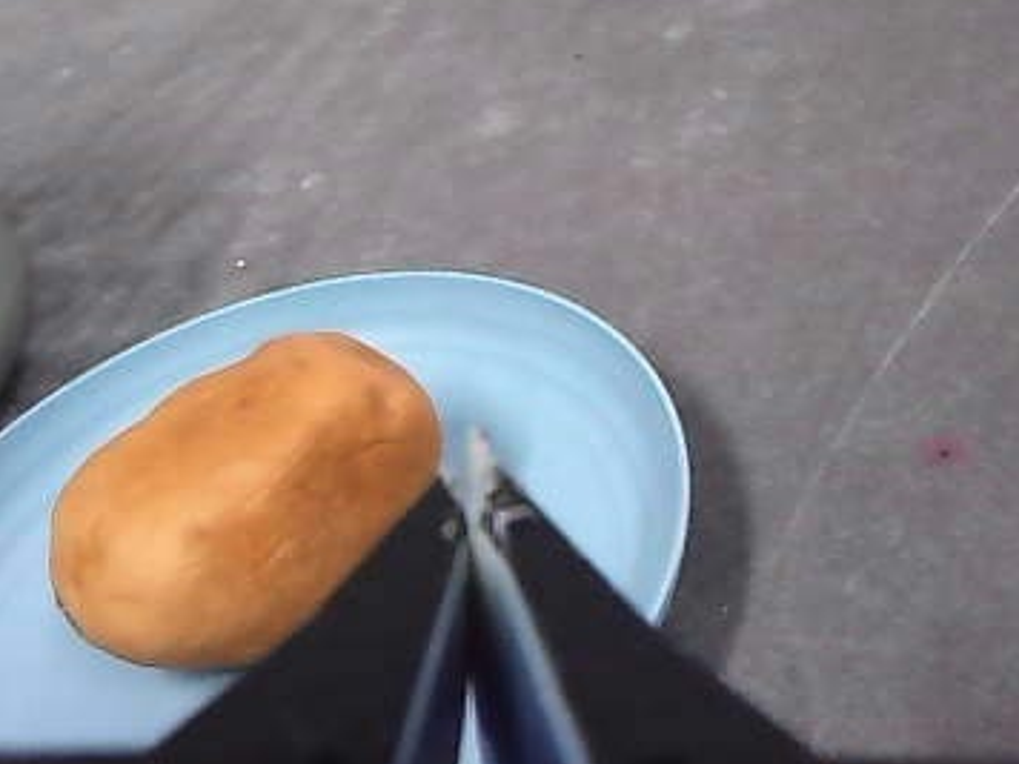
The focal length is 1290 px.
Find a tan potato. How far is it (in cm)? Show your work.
Location: (218, 519)
Edges: (86, 637), (396, 366)
Apparent size = √((396 − 86)² + (637 − 366)²) = 412 px
Physical size ≈ 8.7 cm
Depth = focal length × physical size ÷ apparent size = 1290 × 8.7 ÷ 412 = 27.2 cm
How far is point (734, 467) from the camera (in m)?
0.310
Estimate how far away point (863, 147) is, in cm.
41.2
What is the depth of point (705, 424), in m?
0.325
